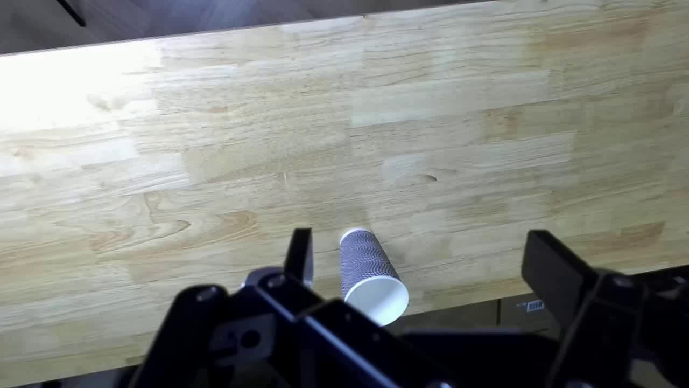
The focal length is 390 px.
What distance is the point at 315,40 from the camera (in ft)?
1.58

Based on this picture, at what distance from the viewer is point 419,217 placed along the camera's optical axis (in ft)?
2.07

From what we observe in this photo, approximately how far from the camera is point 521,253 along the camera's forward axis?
698mm

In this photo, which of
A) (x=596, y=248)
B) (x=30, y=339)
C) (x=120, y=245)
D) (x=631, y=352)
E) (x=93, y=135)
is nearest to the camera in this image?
(x=631, y=352)

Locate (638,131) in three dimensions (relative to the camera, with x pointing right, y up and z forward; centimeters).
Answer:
(45.2, 10.1, 61.3)

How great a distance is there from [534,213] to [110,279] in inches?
26.95

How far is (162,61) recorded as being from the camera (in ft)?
1.54

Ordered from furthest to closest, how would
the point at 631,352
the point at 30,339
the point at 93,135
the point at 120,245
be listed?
the point at 30,339 > the point at 120,245 > the point at 93,135 > the point at 631,352

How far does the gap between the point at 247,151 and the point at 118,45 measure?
189mm

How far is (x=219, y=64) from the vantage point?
18.87 inches

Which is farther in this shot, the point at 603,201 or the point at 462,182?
the point at 603,201

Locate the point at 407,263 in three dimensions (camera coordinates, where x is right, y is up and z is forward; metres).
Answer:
(0.104, -0.115, 0.671)

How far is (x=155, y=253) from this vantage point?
0.59 m

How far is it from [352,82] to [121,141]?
306 mm

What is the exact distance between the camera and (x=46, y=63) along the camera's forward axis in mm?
452

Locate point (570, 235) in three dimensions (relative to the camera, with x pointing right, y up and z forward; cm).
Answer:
(39.4, -6.9, 69.6)

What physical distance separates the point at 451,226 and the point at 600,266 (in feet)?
1.09

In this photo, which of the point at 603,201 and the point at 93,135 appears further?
the point at 603,201

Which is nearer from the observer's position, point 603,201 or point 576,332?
point 576,332

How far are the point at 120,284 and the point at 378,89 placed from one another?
48.6 centimetres

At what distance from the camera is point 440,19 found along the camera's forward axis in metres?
0.49

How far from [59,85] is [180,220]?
219 mm

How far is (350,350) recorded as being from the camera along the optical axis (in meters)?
0.08
